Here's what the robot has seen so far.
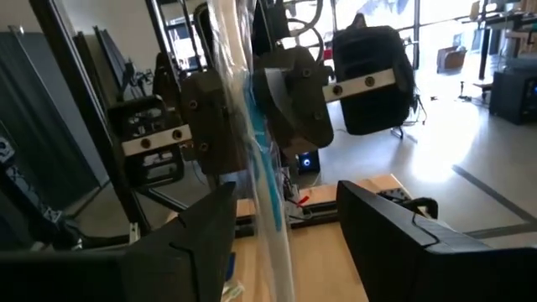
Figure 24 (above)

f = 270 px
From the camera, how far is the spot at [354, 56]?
0.6 ft
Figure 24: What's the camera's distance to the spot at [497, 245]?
5.0 ft
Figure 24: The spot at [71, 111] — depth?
9.5 ft
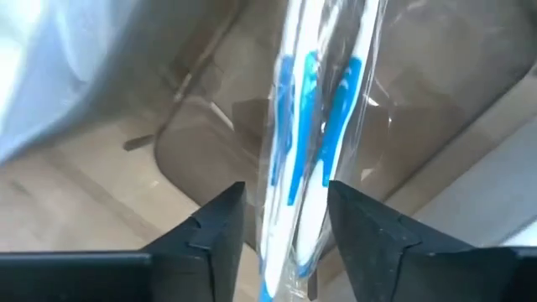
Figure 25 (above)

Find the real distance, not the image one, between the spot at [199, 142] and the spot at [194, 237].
0.3 ft
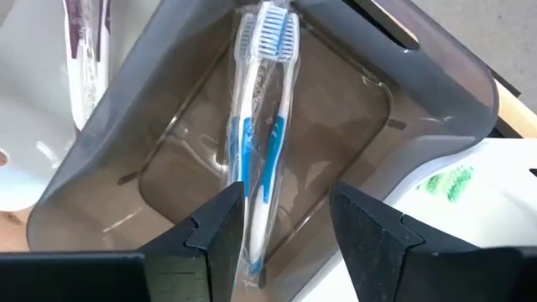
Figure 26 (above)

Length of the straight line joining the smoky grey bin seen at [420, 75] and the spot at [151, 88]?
0.4 ft
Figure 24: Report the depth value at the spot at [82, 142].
9.8 ft
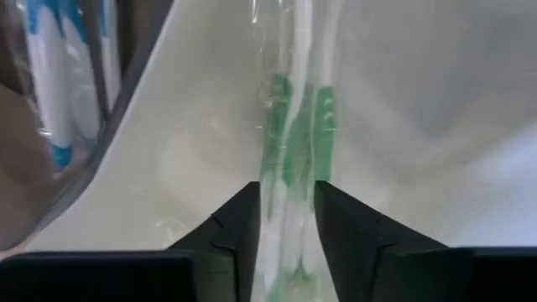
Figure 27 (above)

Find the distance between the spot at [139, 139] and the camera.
0.5 ft
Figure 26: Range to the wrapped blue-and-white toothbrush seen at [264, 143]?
0.6 ft
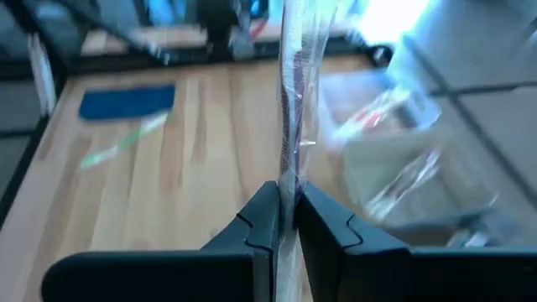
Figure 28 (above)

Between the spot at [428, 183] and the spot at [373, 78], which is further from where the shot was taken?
the spot at [373, 78]
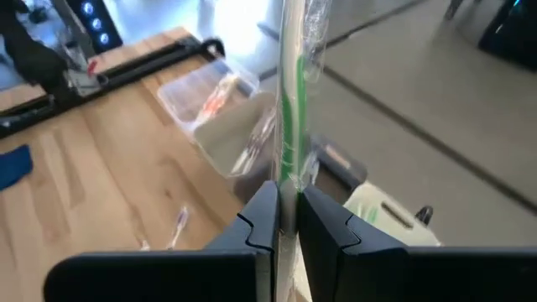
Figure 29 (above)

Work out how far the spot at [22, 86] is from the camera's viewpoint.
2.3 ft
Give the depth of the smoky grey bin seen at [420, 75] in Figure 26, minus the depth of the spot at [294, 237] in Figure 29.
0.1 ft
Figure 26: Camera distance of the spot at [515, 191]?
0.5 ft
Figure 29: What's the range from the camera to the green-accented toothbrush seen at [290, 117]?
0.3 ft
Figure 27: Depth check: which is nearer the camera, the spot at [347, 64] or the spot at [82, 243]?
the spot at [347, 64]
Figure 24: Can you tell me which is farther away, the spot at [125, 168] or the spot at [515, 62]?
the spot at [515, 62]
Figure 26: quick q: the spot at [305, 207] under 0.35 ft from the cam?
no
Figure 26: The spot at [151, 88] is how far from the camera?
0.4 ft
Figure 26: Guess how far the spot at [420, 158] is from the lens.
0.5 ft
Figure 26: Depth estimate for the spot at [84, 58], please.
0.6 ft
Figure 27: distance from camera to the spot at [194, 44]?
0.5 ft
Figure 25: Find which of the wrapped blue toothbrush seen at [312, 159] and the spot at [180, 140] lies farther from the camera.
the spot at [180, 140]
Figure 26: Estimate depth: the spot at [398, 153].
0.6 ft
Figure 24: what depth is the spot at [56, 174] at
9.0 ft
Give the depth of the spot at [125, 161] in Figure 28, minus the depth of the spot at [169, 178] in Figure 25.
1.1 ft
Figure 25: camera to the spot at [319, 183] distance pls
0.4 ft
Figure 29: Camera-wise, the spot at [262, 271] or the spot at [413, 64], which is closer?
the spot at [262, 271]
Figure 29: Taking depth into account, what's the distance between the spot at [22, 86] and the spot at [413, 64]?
7.6 ft
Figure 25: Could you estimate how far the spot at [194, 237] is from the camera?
0.2 ft
